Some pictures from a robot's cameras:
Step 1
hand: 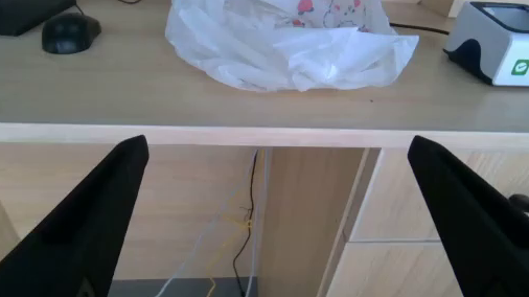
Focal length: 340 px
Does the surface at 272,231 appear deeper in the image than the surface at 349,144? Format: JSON {"result": true}
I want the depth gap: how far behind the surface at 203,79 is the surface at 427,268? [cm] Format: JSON {"result_cm": 7.2}
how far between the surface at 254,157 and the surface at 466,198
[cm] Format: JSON {"result_cm": 72.0}
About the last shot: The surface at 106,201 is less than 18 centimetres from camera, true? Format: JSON {"result": true}
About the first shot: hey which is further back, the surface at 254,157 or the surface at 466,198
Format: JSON {"result": "surface at 254,157"}
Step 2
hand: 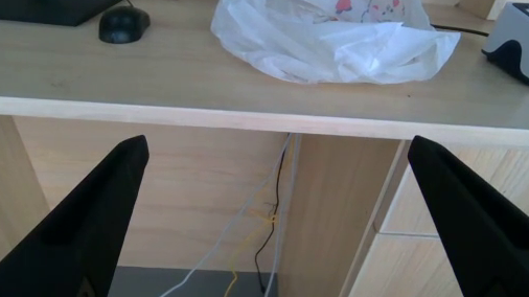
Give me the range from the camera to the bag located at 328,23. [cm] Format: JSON {"result_cm": 27.5}
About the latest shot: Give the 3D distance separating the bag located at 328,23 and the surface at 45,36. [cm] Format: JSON {"result_cm": 32.7}
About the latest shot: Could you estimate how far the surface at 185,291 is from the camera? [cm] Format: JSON {"result_cm": 103.5}
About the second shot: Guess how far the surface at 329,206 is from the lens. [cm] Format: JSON {"result_cm": 54.8}
